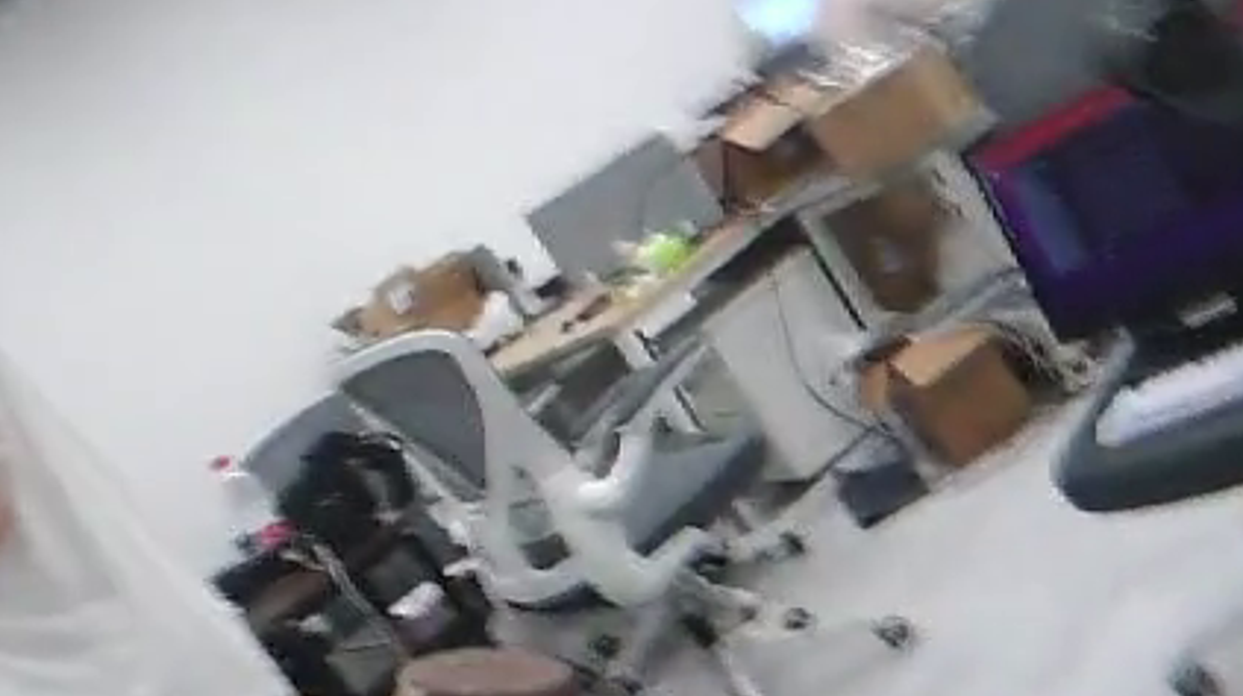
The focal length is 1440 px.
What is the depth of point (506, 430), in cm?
263.4
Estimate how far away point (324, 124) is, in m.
4.749
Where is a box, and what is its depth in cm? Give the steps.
Pixel: (950, 386)
Endpoints: (904, 420), (1007, 363)
Span in pixels = sqrt((1007 - 904)**2 + (420 - 363)**2) = 118 px
Real span ~ 29.2 cm
Distance = focal length * real span / span in pixels = 1440 * 29.2 / 118 = 356.3 cm
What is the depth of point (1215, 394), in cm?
194.5
